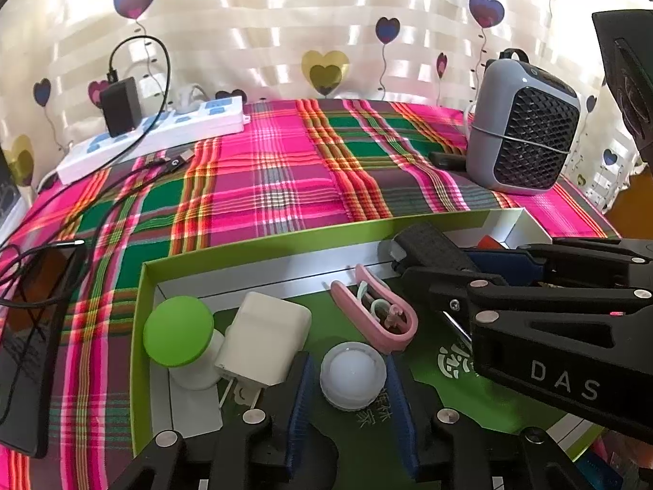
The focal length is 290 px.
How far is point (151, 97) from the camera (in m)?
0.284
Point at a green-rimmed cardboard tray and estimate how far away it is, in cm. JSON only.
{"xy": [271, 251], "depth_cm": 14.0}
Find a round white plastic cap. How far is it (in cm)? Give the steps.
Position in the image: (353, 374)
Endpoints: (353, 341), (353, 411)
Size in the image = 411 - 341 = 70 px
Real size ≈ 3.0 cm
Distance = focal length · real size / size in the image = 290 · 3.0 / 70 = 12.4 cm
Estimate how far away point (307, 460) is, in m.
0.094
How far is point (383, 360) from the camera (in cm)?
12.1
